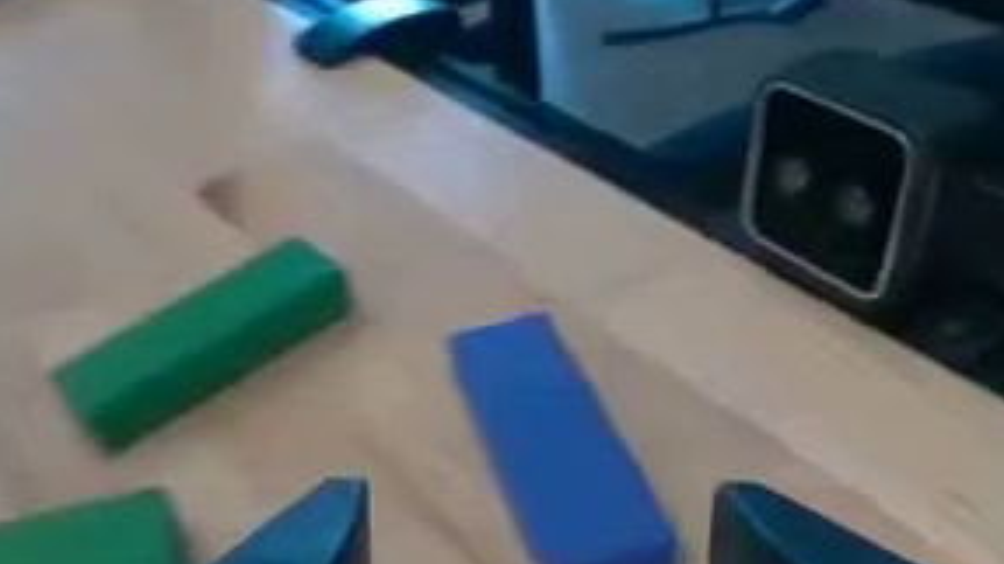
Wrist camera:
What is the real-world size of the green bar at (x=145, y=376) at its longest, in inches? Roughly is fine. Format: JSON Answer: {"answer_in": 3}
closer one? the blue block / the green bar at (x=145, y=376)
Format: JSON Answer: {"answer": "blue block"}
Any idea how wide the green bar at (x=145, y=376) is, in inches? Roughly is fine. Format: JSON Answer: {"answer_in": 1}
